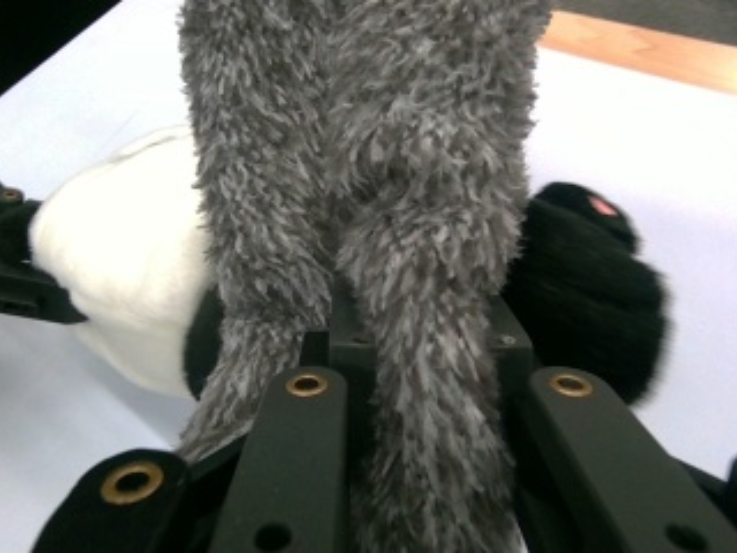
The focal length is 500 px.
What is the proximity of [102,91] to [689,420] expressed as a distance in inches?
18.38

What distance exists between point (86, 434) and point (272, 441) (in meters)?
0.251

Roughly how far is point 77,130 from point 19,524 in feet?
0.947

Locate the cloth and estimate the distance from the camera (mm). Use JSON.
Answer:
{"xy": [388, 173], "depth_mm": 84}

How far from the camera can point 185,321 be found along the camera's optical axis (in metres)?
0.170

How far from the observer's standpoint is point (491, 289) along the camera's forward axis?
0.274 ft

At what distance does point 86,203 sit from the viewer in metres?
0.186

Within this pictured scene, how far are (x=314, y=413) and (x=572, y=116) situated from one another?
11.67 inches

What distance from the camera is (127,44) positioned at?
1.453 feet

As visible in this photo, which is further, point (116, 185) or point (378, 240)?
point (116, 185)

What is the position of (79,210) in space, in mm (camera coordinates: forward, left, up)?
(186, 108, 25)

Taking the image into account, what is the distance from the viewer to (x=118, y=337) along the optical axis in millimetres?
191

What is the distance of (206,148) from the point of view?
10.0cm

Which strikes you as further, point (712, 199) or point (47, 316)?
point (712, 199)

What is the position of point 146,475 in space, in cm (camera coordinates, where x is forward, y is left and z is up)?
(5.9, 2.6, -2.4)

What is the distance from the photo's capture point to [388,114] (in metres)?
0.084

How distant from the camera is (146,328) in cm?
17.7

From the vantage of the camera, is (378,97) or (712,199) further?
(712,199)
